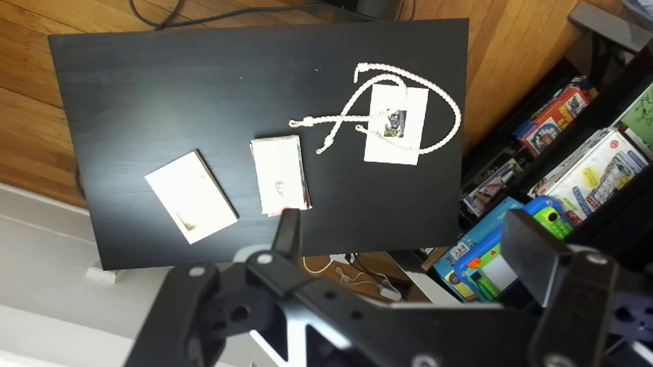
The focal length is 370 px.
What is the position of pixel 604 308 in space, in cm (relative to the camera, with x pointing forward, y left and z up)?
(8.7, -6.4, -2.9)

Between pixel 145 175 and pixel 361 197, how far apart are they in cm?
51.5

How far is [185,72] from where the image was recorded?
0.820m

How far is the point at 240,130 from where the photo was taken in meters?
0.861

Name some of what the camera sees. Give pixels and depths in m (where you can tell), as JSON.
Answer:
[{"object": "white rope", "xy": [337, 119]}, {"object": "white card", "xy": [384, 153], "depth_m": 0.899}]

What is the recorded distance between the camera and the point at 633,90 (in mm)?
1001

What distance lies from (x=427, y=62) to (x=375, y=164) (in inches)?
10.18

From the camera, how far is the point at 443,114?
88.1 cm

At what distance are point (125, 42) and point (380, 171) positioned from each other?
632 millimetres

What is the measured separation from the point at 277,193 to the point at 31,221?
86.5 centimetres

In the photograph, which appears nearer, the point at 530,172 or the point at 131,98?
the point at 131,98

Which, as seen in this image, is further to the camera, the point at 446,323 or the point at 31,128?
the point at 31,128

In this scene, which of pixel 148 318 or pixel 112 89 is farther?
pixel 112 89

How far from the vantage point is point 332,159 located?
892mm

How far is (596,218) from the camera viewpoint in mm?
935

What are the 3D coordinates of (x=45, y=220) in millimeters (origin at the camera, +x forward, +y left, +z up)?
(1212, 917, -116)

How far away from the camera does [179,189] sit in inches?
34.89

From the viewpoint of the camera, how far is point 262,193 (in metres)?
0.876
